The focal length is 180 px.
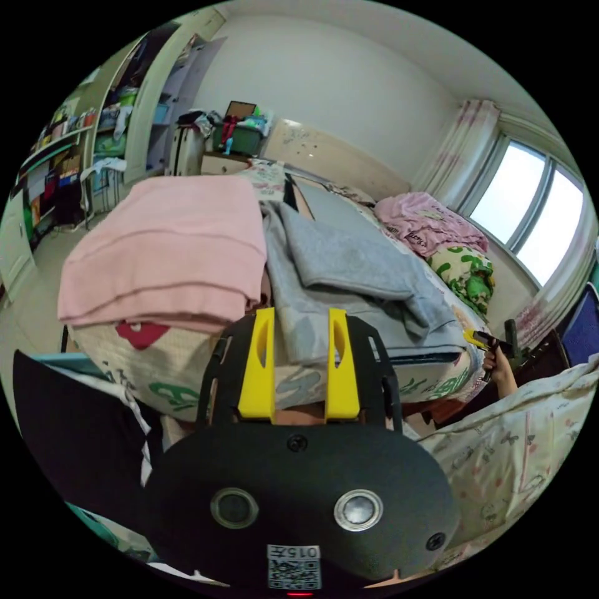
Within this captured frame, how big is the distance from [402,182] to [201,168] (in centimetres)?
359.8

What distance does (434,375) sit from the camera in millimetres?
481

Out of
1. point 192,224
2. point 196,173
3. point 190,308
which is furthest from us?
point 196,173

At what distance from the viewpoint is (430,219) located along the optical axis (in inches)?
56.63

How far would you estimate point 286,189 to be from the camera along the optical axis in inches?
41.70

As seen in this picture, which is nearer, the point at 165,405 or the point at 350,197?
the point at 165,405

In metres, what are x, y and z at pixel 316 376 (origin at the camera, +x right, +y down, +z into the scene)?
(0.031, 0.144, 0.339)

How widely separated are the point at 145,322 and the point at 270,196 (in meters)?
0.890

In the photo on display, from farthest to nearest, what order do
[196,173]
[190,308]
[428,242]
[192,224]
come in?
[196,173] > [428,242] > [192,224] > [190,308]

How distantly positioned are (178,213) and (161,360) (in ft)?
0.908

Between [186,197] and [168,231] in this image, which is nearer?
[168,231]

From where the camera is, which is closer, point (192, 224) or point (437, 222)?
point (192, 224)

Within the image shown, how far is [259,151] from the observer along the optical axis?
2.215m

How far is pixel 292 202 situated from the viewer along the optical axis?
87.4 cm

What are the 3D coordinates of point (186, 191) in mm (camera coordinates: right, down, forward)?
(-310, -308, 352)

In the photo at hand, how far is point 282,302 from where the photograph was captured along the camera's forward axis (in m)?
0.293

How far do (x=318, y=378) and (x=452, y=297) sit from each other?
1.346 m

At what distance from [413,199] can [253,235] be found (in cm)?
246.8

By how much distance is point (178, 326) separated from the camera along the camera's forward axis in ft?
0.797

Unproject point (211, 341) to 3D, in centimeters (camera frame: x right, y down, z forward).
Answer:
(-14.8, 6.0, 26.5)

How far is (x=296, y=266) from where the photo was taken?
37.7cm

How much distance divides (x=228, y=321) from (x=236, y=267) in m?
0.086

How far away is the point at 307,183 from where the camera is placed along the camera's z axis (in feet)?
6.310
